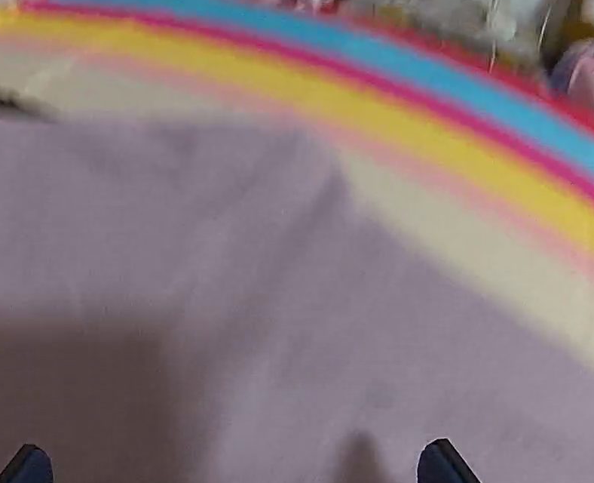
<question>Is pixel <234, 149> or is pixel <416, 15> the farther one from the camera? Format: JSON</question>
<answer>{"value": "pixel <416, 15>"}</answer>
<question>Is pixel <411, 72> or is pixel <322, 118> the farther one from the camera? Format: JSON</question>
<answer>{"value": "pixel <411, 72>"}</answer>
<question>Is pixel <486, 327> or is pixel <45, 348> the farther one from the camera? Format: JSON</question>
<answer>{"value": "pixel <486, 327>"}</answer>
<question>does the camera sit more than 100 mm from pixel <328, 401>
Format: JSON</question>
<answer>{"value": true}</answer>
